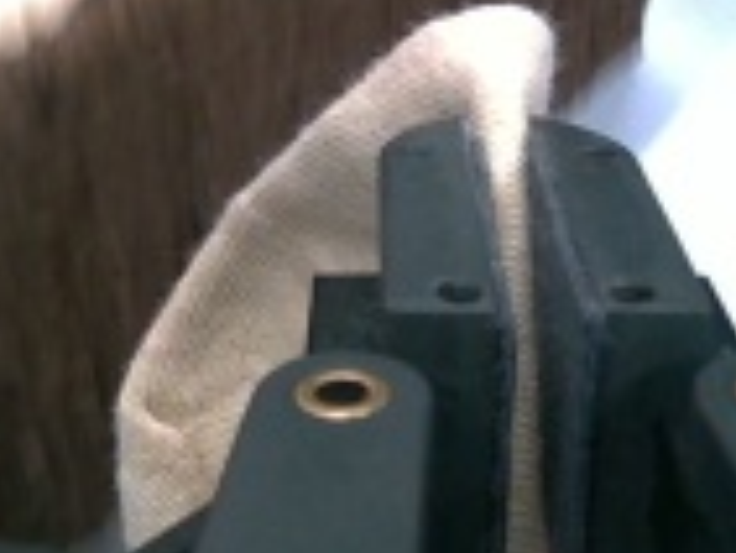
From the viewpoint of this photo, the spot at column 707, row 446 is 70 mm away.
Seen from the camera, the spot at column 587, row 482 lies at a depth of 83 mm.
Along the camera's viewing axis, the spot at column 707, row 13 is 382 mm out.
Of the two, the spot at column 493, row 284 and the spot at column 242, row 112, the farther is the spot at column 242, row 112.
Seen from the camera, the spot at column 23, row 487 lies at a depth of 198 mm.
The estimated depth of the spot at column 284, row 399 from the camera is 72 mm.
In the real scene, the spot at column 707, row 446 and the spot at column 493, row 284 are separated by 20 mm, point to point.
